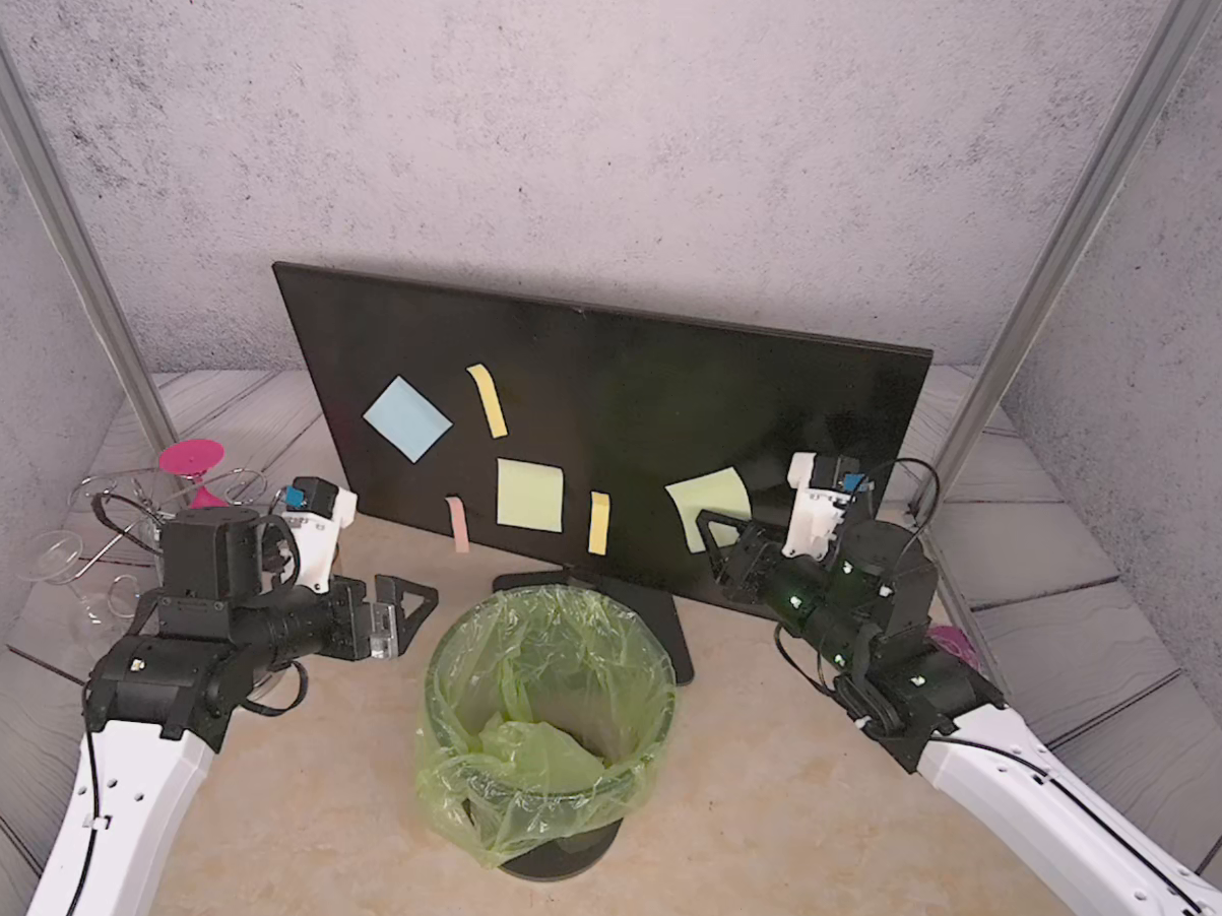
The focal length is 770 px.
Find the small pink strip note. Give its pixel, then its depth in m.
(460, 529), 0.931 m
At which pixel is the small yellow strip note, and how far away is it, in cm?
(600, 502), 82.2 cm
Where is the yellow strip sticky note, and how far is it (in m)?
(496, 420), 0.772 m
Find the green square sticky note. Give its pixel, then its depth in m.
(529, 495), 0.829 m
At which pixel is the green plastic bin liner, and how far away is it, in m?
(549, 706), 0.883 m
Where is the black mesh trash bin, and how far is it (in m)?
(545, 707), 0.884 m
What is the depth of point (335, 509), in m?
0.630
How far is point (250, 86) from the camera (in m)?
0.814
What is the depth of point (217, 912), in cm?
84.1
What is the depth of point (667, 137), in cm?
85.2
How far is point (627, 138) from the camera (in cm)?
85.2
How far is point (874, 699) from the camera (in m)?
0.556
